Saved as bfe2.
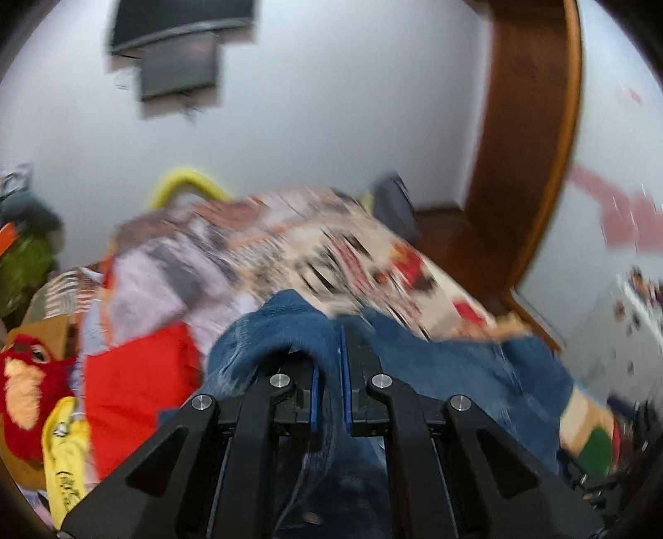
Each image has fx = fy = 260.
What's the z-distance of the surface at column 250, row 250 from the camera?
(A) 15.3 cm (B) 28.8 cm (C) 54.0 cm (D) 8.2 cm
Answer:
(C)
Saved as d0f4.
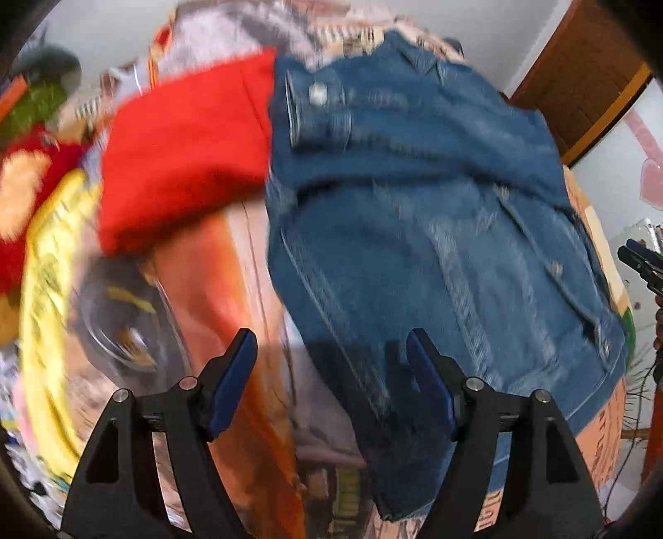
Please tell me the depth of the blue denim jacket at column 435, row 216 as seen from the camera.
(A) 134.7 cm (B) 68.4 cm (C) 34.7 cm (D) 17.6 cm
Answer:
(D)
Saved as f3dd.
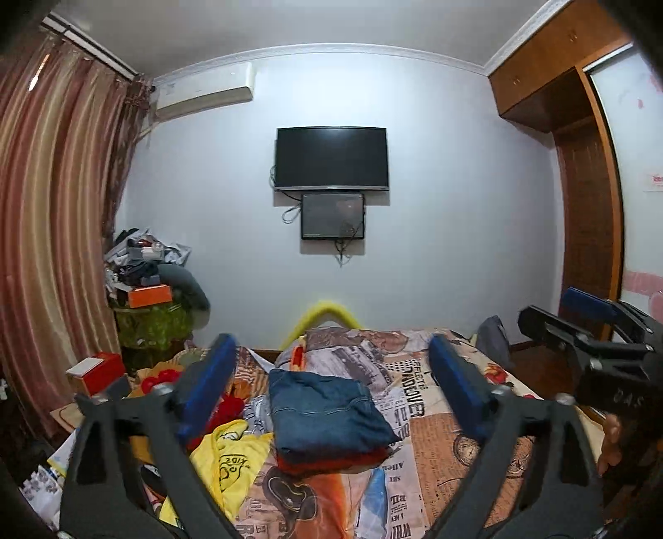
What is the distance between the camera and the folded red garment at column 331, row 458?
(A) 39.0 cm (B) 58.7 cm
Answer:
(A)
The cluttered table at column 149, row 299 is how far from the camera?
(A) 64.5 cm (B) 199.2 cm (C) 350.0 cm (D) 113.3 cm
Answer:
(D)
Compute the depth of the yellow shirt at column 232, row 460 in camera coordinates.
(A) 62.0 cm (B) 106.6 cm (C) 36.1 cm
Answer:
(C)
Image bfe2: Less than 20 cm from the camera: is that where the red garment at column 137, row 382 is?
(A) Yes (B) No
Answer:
(B)
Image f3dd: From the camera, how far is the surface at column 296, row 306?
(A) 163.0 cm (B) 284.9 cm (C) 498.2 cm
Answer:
(A)
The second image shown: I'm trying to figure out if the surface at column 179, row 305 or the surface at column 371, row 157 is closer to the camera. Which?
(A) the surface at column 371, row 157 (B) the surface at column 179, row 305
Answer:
(B)
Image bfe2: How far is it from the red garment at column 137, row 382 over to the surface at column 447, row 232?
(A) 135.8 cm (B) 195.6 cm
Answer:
(B)
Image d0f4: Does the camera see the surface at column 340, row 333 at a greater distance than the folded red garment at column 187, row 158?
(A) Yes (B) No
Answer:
(B)
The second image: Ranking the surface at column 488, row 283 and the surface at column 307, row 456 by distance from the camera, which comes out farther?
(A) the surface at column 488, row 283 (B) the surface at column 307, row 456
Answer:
(A)
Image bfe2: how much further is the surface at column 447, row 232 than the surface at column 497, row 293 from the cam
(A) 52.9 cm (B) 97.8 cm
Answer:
(A)
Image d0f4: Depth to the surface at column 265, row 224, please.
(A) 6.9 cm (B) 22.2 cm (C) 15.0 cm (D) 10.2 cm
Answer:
(B)
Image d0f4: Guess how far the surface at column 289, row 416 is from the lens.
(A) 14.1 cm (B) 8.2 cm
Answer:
(A)
